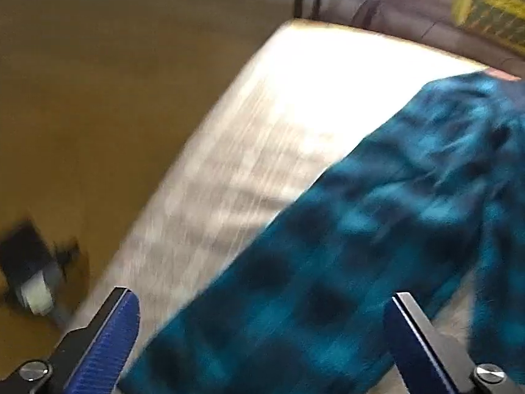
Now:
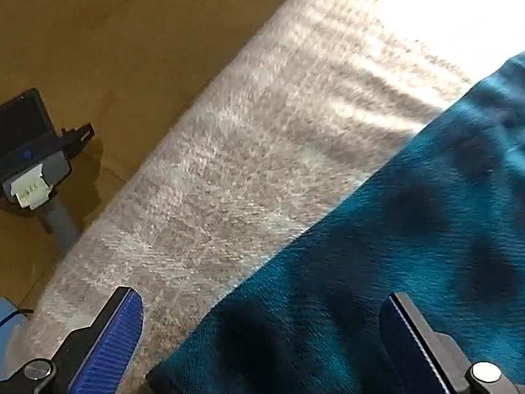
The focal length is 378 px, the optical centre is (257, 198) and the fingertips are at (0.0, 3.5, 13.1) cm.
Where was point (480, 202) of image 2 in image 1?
[316, 260]
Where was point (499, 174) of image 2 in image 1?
[333, 236]
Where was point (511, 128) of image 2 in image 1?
[352, 198]
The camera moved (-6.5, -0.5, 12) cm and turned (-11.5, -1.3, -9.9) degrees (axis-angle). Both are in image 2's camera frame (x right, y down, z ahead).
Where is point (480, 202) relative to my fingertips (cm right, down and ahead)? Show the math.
Match in image 1: (316, 260)
Lens distortion: too large to triangulate
Depth ~ 16.7 cm
Right of the camera ~ 11.3 cm
Down from the camera ~ 0.2 cm
From the fingertips = (right, down, depth) - fingertips = (11.3, 0.2, 16.7) - (0.0, 3.5, 13.1) = (11.3, -3.3, 3.6) cm
Is that point where the fingertips would close? no
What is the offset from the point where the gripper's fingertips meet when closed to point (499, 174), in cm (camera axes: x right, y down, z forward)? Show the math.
Match in image 1: (333, 236)
Lens distortion: too large to triangulate
Depth ~ 17.5 cm
Right of the camera ~ 13.2 cm
Down from the camera ~ -1.3 cm
From the fingertips = (right, down, depth) - fingertips = (13.2, -1.3, 17.5) - (0.0, 3.5, 13.1) = (13.2, -4.8, 4.4) cm
Is that point where the fingertips would close? no
